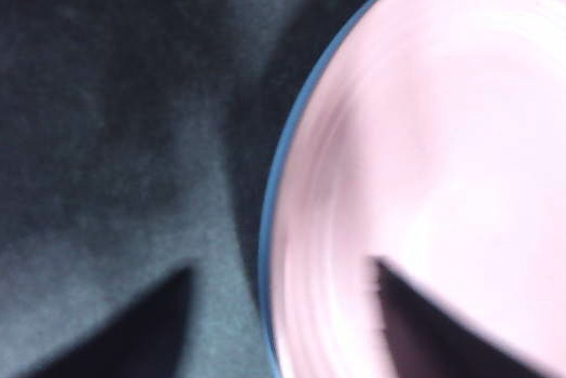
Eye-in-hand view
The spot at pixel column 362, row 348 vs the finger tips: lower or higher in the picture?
Lower
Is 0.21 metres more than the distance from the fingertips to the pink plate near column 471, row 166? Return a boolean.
True
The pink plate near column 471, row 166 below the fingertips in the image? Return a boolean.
False
